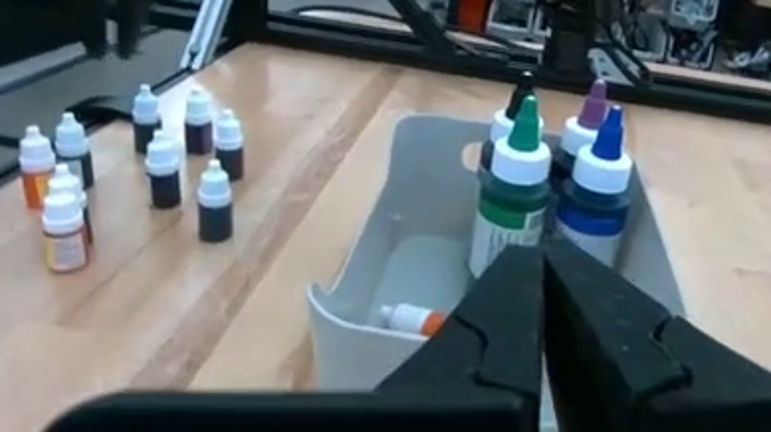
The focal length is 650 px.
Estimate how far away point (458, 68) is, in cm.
71.2
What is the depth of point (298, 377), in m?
0.291
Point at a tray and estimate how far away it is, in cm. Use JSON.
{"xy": [405, 264], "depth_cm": 37.8}
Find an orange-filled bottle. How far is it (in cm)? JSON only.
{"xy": [34, 145], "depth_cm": 36.7}
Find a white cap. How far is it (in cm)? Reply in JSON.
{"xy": [228, 137], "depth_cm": 42.8}
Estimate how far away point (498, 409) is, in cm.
3.6
